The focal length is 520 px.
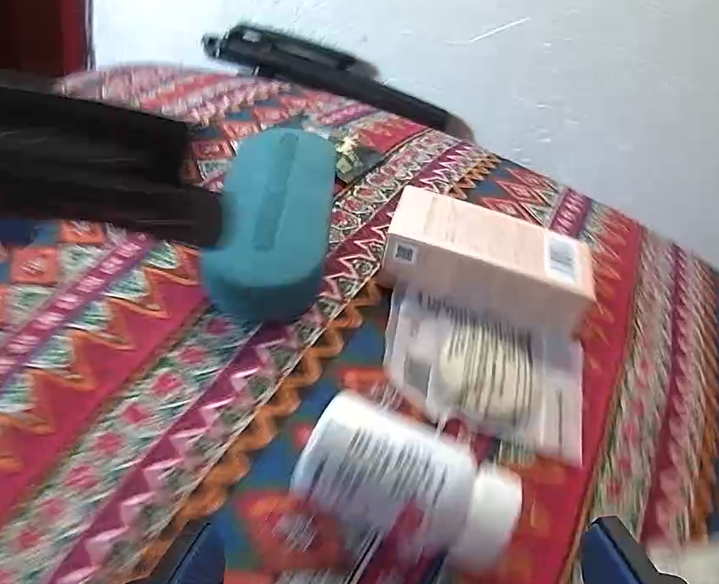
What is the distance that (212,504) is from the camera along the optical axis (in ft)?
0.615

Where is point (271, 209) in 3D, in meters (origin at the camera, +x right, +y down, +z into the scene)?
(-0.047, -0.045, 0.279)

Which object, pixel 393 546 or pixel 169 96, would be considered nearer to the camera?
pixel 393 546

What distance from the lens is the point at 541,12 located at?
0.451 m

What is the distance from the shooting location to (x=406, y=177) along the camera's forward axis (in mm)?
388

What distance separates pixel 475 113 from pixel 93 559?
0.536 meters

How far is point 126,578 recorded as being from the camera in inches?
6.23

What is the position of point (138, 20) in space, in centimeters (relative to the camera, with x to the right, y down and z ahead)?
(-33.6, -42.7, 67.3)

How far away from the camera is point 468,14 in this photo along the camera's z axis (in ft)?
1.605

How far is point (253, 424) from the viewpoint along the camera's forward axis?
217mm

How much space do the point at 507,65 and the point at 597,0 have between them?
12.1cm

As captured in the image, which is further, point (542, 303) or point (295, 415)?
point (542, 303)

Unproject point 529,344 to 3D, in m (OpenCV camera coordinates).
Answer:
(0.092, 0.027, 0.274)

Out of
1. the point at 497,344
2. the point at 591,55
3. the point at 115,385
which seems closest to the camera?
the point at 115,385

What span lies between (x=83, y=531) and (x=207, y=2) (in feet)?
2.178

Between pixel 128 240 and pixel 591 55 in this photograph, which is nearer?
pixel 128 240

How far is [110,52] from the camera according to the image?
2.397 ft

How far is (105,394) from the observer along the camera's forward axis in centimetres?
21.6

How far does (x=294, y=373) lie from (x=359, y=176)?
185 mm

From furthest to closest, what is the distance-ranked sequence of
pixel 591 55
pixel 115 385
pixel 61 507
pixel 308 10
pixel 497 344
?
pixel 308 10 > pixel 591 55 > pixel 497 344 > pixel 115 385 > pixel 61 507

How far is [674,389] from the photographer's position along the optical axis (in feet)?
0.897

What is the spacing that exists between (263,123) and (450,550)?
364mm

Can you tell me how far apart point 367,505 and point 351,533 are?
2.7 cm
